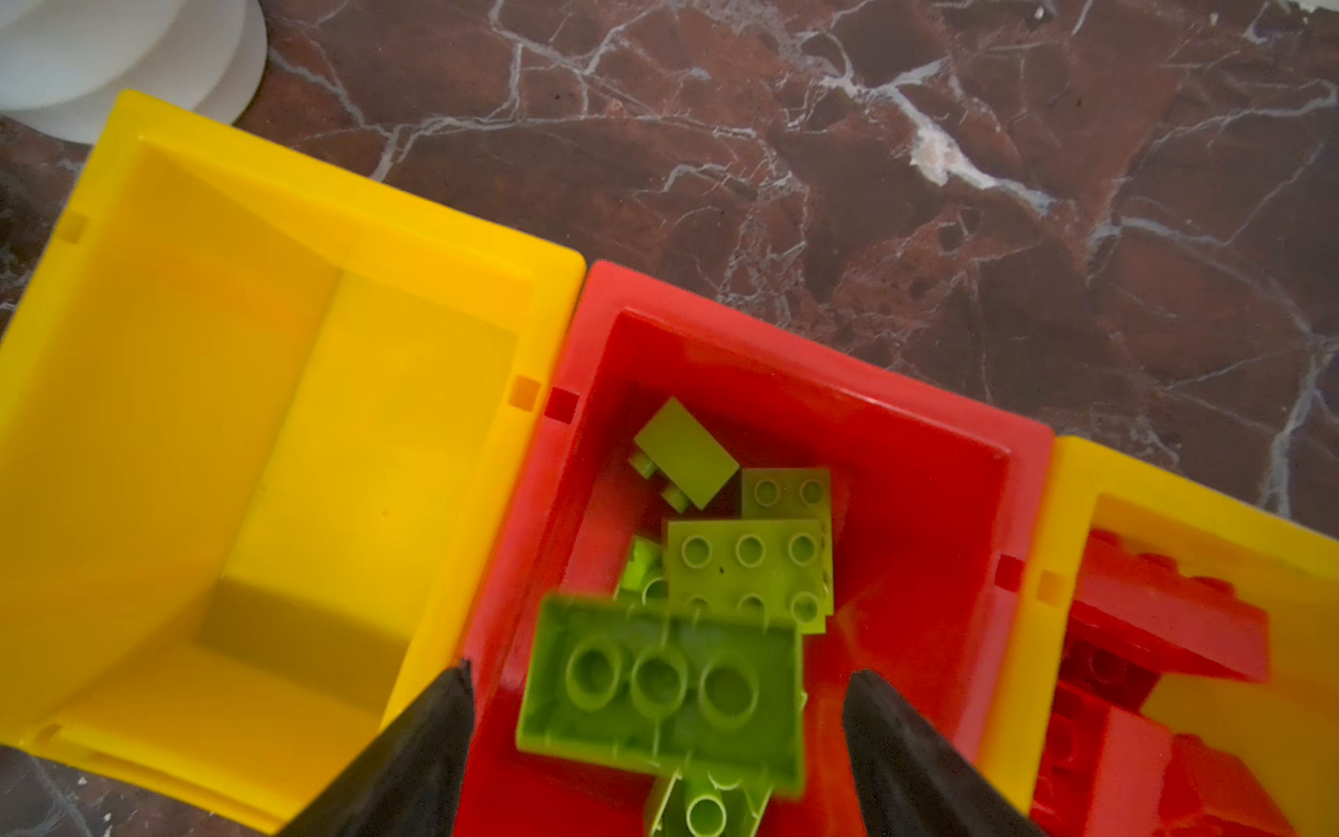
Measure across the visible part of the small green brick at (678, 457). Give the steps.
Actual size ≈ 3.1 cm
Opposite edges: (646, 424), (715, 495)
Size in pixels = √((715 − 646)² + (495 − 424)²) = 99 px
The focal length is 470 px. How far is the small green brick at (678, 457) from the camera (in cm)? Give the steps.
Distance from the camera = focal length × actual size / size in pixels = 470 × 3.1 / 99 = 14.7 cm
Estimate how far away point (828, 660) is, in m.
0.164
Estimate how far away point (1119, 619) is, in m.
0.132
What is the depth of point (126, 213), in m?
0.115
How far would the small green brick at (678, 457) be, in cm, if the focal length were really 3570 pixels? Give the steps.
Distance from the camera = focal length × actual size / size in pixels = 3570 × 3.1 / 99 = 111.8 cm
